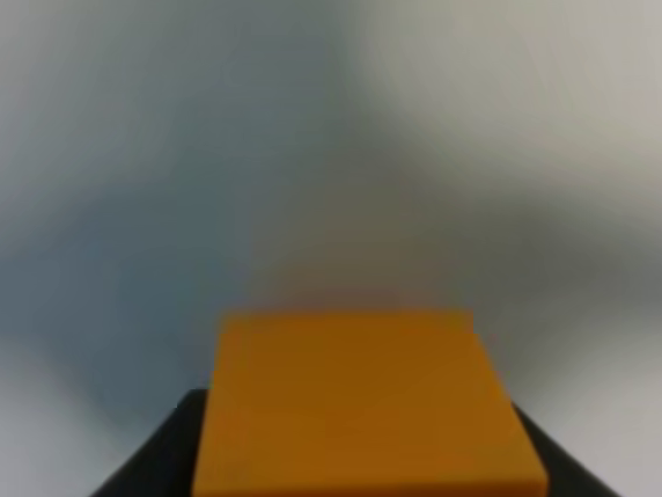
**how far between the spot at (431,352) and the orange cube near (366,416)
Give it in centimeters.**
2.1

**please estimate depth for the orange cube near (366,416)
Give it in centimeters.**
9.1

**distance from camera to the spot at (627,99)? Give it in centimeters.**
11.4

**What's the distance to the spot at (389,119) from the camera position? Give it in centimeters.**
11.3

**How far off is the spot at (642,201) from whoever took this picture? Give it in centimeters.**
12.1

